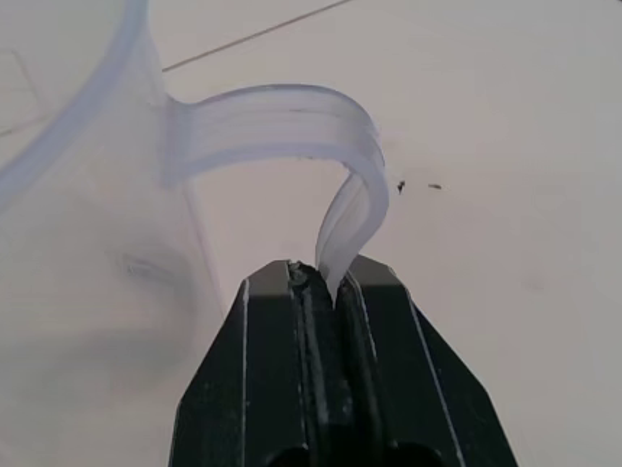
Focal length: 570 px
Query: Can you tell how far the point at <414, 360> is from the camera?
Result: 2.4 inches
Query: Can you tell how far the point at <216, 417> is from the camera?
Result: 2.3 inches
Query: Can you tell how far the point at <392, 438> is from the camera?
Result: 2.1 inches
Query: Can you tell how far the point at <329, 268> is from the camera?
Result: 3.1 inches
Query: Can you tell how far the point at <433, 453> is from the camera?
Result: 2.1 inches
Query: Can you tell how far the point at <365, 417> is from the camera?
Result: 2.3 inches
